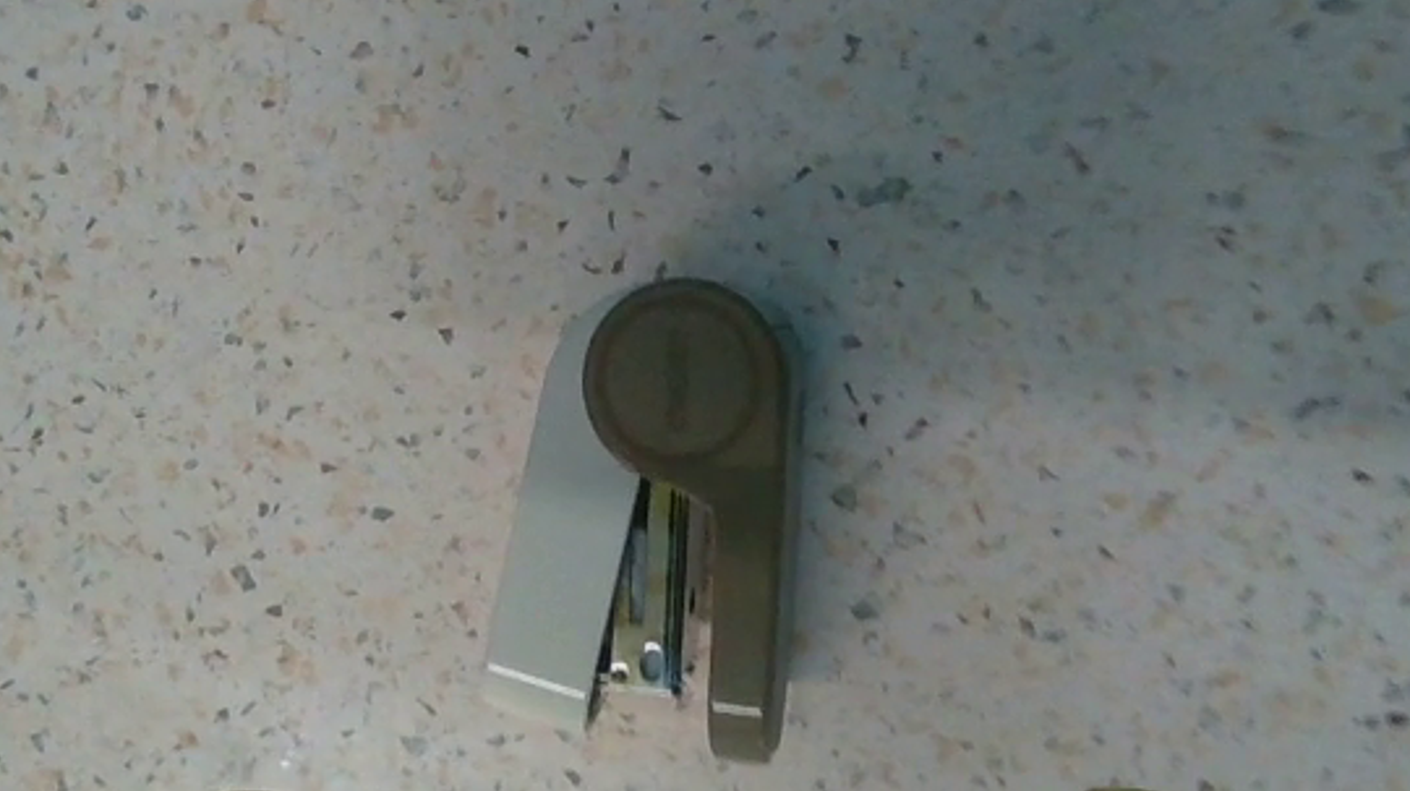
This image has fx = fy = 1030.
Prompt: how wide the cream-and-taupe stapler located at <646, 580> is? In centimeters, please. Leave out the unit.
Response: 3.7

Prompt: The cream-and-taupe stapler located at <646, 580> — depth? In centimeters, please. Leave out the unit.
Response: 13.9

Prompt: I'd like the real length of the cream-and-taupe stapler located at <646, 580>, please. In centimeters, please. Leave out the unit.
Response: 5.7

